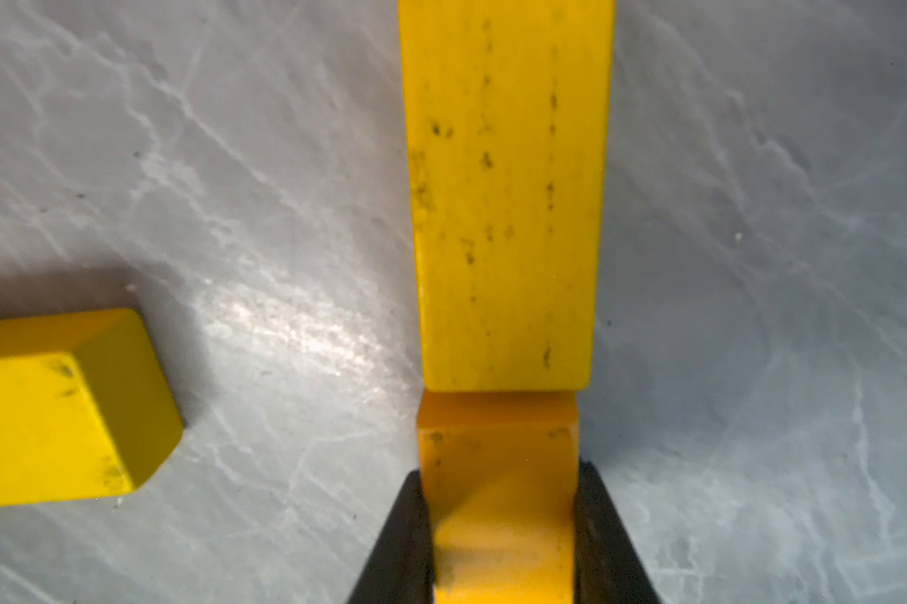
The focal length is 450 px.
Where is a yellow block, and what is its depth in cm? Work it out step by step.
Pixel: (30, 409)
Edges: (17, 319), (34, 501)
Apparent size = sqrt((34 - 17)^2 + (501 - 319)^2) = 183 px
Physical size: about 3.1 cm
Depth = focal length * physical size / apparent size = 450 * 3.1 / 183 = 7.6 cm
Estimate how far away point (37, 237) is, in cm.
8.1
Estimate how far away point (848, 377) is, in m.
0.10
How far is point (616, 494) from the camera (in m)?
0.10
